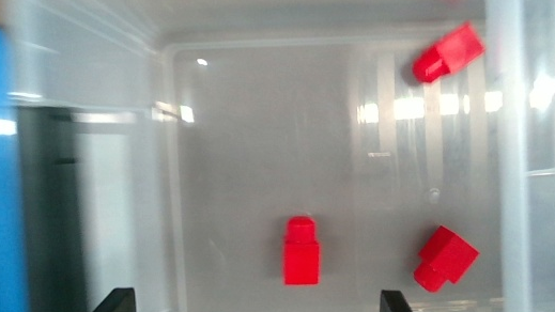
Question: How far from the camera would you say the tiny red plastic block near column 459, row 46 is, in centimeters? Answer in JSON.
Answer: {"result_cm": 35.2}

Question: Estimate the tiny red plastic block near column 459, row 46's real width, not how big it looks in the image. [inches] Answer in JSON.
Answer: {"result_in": 1.2}

